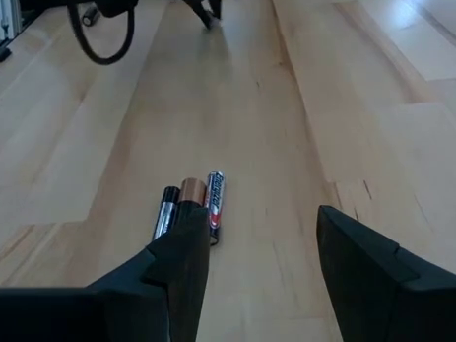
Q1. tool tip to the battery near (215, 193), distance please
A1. 0.067 m

